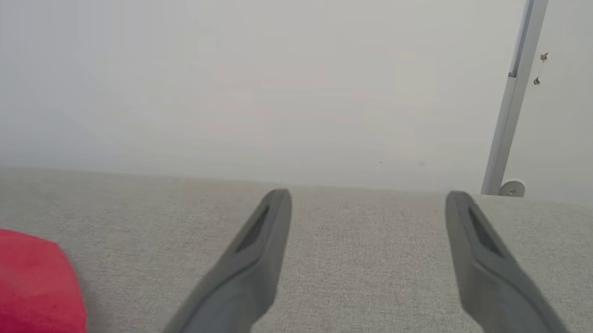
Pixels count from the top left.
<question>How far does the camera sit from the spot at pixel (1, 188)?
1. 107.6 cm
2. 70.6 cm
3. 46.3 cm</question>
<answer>3</answer>
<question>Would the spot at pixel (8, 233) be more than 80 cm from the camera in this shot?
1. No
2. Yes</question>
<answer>1</answer>
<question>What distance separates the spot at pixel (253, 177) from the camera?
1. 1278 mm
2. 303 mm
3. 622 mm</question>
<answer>3</answer>
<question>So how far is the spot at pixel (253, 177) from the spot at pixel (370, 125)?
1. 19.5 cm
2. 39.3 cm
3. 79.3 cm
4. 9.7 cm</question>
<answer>1</answer>
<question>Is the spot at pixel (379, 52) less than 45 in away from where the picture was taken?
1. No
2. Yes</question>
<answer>2</answer>
